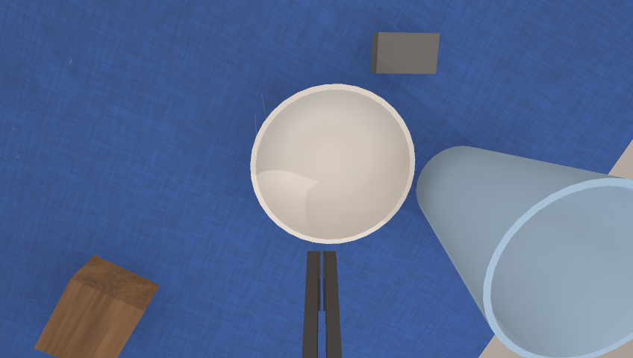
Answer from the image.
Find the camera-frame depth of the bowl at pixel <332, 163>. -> 23.5 cm
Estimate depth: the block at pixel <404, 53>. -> 20.8 cm
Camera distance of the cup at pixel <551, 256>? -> 19.8 cm
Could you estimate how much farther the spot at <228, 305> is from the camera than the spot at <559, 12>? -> 4.3 cm
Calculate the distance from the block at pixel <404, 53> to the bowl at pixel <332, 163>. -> 7.8 cm
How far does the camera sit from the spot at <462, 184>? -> 18.5 cm
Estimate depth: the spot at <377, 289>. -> 27.0 cm
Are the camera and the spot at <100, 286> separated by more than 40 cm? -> no
